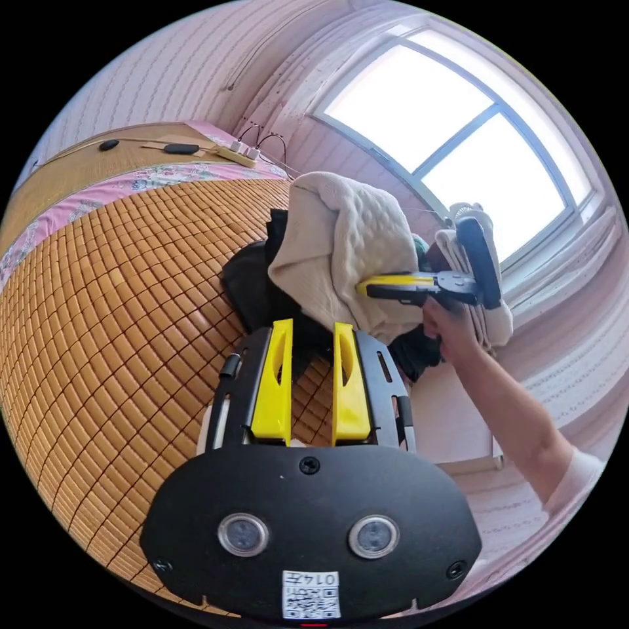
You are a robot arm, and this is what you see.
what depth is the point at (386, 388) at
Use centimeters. The camera is 7.7 centimeters from the point at (386, 388).
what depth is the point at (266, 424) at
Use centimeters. The camera is 6.2 centimeters from the point at (266, 424).
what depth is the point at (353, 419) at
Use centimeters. The camera is 6.5 centimeters from the point at (353, 419).
